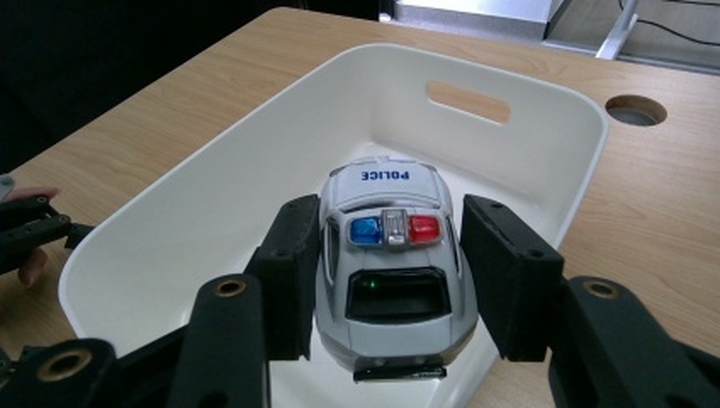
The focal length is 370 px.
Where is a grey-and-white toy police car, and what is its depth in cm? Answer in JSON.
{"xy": [396, 306], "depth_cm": 7.8}
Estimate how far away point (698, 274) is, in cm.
23.8
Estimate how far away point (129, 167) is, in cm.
38.5
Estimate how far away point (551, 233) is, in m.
0.256
